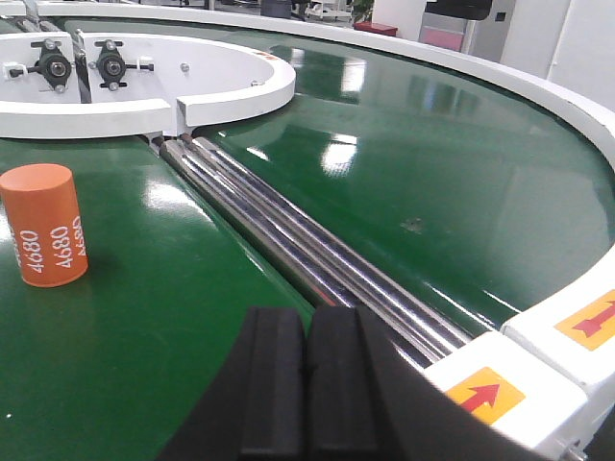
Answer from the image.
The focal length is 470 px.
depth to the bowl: Can't see any bowl
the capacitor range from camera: 32.1 centimetres
